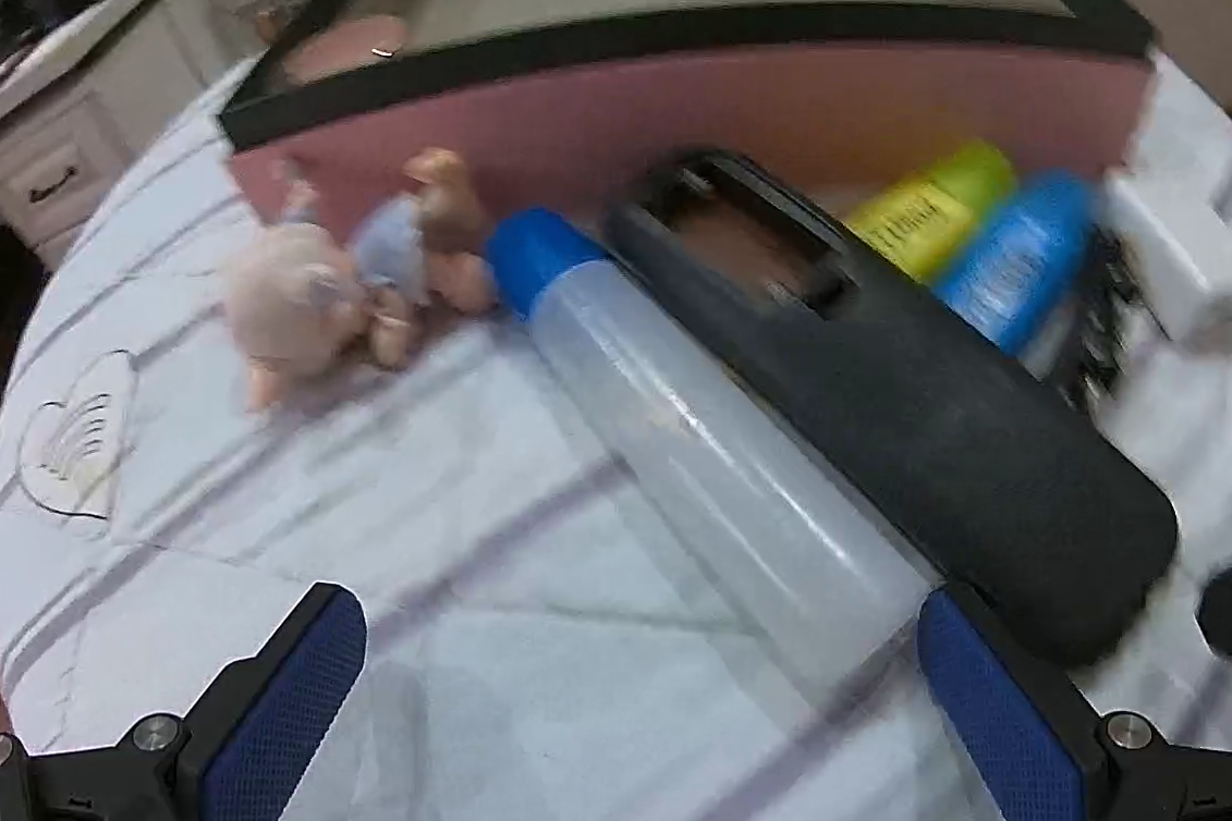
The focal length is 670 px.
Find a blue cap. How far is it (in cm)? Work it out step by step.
Location: (533, 246)
Endpoints: (496, 283), (573, 225)
Apparent size = sqrt((573 - 496)^2 + (283 - 225)^2) = 96 px
Real size ≈ 2.3 cm
Depth = focal length * real size / apparent size = 670 * 2.3 / 96 = 16.1 cm
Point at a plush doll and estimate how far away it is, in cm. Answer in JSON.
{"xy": [303, 295], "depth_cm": 14.1}
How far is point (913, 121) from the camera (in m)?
0.163
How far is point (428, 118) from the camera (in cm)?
15.7
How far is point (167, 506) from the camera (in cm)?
14.2
